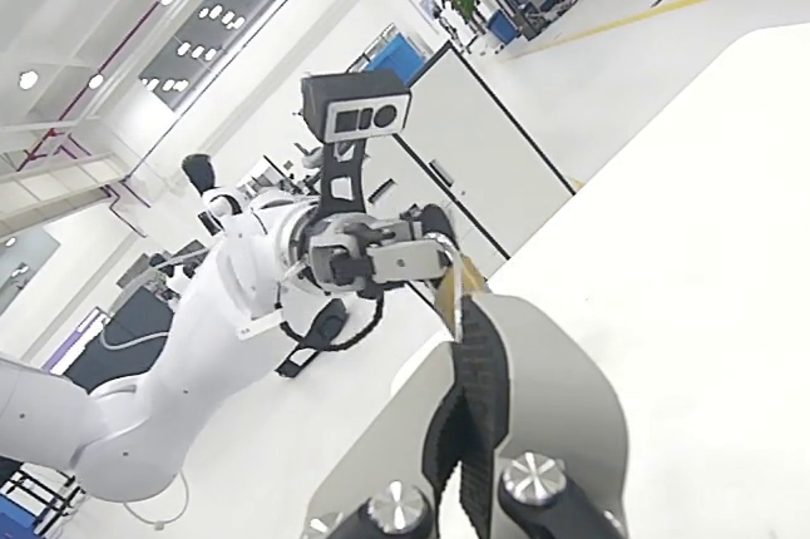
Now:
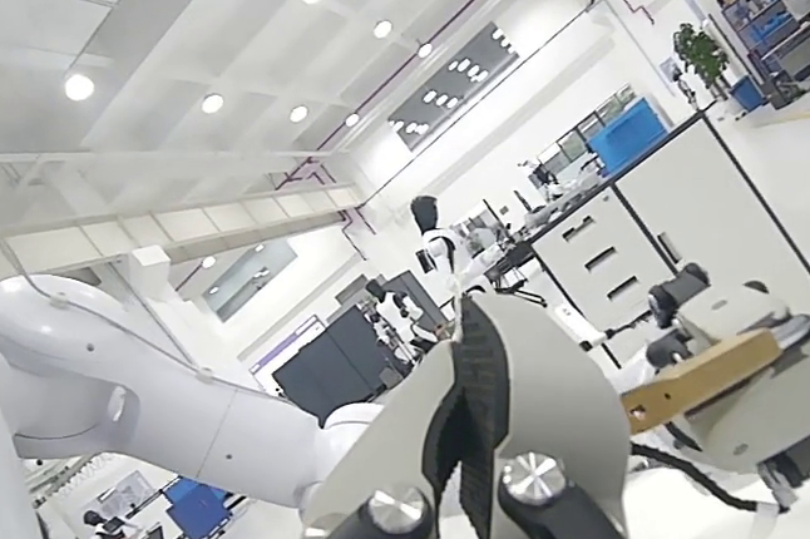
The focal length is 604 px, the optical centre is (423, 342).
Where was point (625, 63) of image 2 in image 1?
[385, 2]
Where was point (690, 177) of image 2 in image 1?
[447, 104]
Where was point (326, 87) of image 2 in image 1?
[57, 46]
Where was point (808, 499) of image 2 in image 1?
hidden
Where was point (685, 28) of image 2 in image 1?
out of view
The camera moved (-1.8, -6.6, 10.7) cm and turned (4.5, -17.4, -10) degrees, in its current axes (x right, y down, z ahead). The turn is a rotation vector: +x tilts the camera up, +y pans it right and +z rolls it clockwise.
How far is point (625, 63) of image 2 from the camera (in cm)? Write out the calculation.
Match in image 1: (385, 2)
Lens distortion: small
With the camera's turn undone = (385, 2) rotated by (-4.5, 17.4, 10) degrees = (625, 64)
Disparity in y = 64 − 63 = 1 px, too small to triangulate
Depth ≈ 571.5 cm
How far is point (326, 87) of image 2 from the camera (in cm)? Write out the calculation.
Match in image 1: (57, 46)
Lens distortion: too large to triangulate
Depth ≈ 606.7 cm
